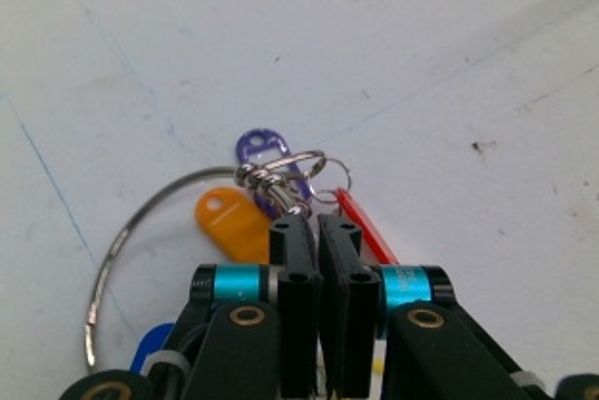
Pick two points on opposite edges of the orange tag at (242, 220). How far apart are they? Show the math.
True size ≈ 2.2 cm
Edges: (219, 245), (256, 207)
Size in pixels = sqrt((256 - 219)^2 + (245 - 207)^2) = 53 px
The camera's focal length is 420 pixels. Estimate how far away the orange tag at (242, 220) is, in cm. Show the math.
Distance from the camera = focal length * true size / size in pixels = 420 * 2.2 / 53 = 17.4 cm
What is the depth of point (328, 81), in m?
0.204
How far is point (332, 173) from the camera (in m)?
0.180
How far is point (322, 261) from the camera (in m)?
0.100
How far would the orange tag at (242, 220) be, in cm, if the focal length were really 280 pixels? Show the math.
Distance from the camera = focal length * true size / size in pixels = 280 * 2.2 / 53 = 11.6 cm
